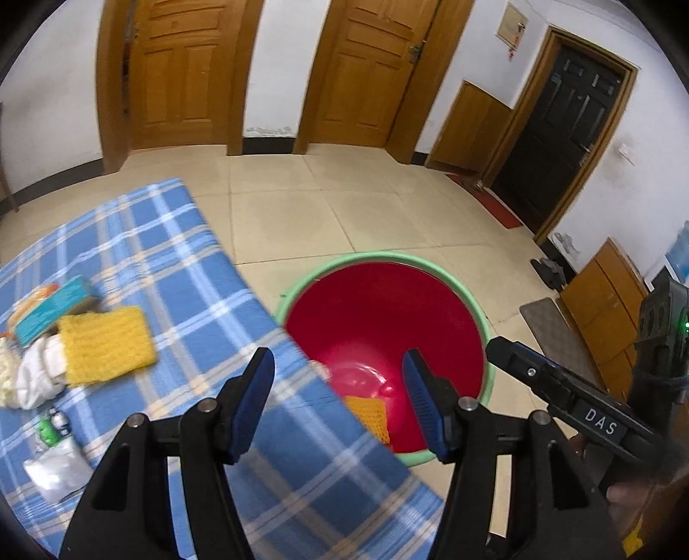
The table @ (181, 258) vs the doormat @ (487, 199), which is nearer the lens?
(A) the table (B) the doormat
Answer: A
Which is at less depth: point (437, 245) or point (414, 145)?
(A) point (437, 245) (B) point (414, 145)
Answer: A
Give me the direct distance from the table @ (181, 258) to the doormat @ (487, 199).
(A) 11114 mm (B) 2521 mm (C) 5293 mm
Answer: B
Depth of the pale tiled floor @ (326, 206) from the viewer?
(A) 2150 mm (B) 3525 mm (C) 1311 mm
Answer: C
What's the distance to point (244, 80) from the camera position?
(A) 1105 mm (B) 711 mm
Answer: A
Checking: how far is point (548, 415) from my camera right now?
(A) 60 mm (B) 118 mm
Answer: A
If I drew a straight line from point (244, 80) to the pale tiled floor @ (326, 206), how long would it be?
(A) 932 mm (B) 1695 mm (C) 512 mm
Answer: A
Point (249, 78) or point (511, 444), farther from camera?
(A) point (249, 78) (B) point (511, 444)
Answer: A
